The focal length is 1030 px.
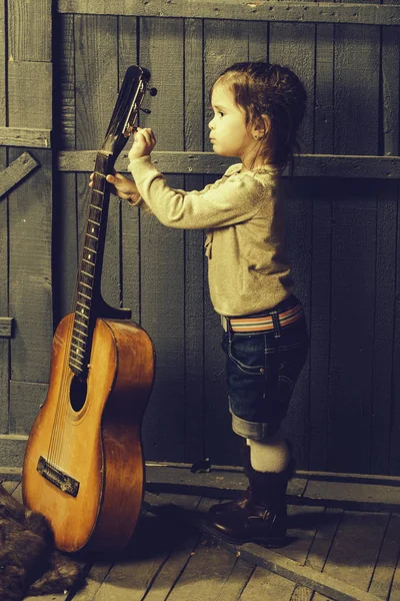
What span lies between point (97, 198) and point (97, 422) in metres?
0.79

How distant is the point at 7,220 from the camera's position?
14.2 ft

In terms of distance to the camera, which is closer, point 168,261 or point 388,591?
point 388,591

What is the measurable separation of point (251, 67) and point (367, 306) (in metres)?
1.18

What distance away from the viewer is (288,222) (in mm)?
4188

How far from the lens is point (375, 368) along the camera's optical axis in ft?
14.1

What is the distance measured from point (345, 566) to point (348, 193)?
4.76 feet

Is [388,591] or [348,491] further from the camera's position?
[348,491]

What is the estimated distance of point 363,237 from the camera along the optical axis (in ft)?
13.7

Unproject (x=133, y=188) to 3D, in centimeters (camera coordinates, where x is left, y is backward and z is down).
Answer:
(24, -369, -40)

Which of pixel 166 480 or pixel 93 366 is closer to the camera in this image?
pixel 93 366

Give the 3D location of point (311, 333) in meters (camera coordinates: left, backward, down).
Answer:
(-0.46, -4.28, 0.13)

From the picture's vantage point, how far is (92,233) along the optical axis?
368 cm

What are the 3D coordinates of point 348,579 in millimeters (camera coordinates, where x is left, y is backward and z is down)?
(-526, -3654, 986)

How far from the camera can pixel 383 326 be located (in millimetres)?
4250

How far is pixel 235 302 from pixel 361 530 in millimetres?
1109

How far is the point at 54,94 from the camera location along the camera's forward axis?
165 inches

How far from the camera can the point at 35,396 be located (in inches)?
175

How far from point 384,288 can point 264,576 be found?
1274 millimetres

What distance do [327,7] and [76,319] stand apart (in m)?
1.55

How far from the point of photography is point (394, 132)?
409cm
